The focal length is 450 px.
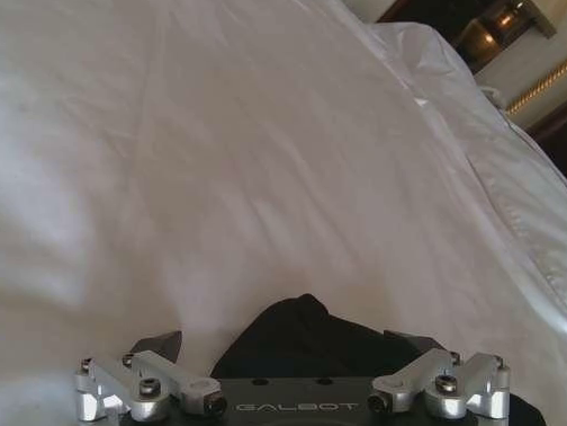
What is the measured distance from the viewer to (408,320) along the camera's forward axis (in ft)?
1.262

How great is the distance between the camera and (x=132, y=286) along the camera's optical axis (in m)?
0.196

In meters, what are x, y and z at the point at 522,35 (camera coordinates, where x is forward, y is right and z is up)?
(2.352, 1.207, 0.895)

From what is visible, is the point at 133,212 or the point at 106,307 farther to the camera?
the point at 133,212

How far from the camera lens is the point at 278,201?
1.109ft

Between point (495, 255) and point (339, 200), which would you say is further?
point (495, 255)

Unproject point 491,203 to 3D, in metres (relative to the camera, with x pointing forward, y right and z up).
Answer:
(0.944, 0.430, 0.019)

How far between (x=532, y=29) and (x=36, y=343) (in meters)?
2.713

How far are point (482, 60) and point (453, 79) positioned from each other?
4.044 feet

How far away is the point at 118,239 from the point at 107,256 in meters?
0.012

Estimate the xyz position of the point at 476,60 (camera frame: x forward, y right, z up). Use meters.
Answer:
(2.267, 0.945, 0.747)

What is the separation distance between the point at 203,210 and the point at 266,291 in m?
0.062

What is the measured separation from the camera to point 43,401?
0.138 m

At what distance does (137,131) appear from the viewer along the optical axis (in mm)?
258

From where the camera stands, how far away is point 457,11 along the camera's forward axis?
3.122 metres

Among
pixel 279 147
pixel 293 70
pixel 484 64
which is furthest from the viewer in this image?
pixel 484 64

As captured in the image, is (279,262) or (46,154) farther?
(279,262)

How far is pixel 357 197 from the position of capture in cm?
45.4

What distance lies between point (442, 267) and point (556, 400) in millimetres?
201

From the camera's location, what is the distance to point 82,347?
0.528 ft

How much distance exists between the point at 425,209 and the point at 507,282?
0.628 feet

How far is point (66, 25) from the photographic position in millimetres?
280

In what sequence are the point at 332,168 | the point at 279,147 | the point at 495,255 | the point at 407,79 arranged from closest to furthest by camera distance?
1. the point at 279,147
2. the point at 332,168
3. the point at 495,255
4. the point at 407,79
